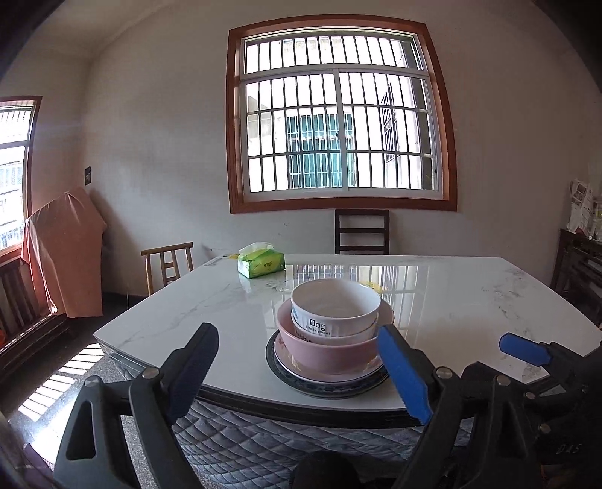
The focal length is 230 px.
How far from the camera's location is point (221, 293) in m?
0.612

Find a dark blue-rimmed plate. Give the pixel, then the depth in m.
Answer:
[327,391], 0.242 m

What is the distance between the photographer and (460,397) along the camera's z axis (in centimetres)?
5.9

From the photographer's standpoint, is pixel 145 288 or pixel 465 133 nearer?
pixel 465 133

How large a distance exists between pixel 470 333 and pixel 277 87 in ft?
6.167

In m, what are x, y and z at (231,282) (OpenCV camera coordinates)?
(-0.199, 0.070, 0.687)

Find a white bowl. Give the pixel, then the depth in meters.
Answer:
(335, 305), 0.305 meters

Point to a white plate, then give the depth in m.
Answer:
(291, 364), 0.278 m

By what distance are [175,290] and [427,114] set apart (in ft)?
6.262

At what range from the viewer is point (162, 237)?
166.5 cm

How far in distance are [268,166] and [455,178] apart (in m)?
1.335

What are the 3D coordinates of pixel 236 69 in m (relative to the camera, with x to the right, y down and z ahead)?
(-0.447, -1.409, 1.226)

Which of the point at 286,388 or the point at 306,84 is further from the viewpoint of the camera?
the point at 306,84

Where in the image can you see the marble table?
[470, 301]

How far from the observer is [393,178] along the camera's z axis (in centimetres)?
149.0

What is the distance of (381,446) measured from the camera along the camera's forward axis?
11.43 inches

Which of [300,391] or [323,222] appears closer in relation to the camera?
[300,391]

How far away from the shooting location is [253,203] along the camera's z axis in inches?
58.09

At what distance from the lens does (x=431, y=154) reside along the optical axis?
1365 mm

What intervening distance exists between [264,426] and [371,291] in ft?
0.928

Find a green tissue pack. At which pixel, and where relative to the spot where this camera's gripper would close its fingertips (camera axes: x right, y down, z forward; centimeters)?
[262, 263], offset (-10.7, -2.2, 58.3)

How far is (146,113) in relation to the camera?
1.378m

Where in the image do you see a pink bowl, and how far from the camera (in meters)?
(327, 354), 0.228 meters
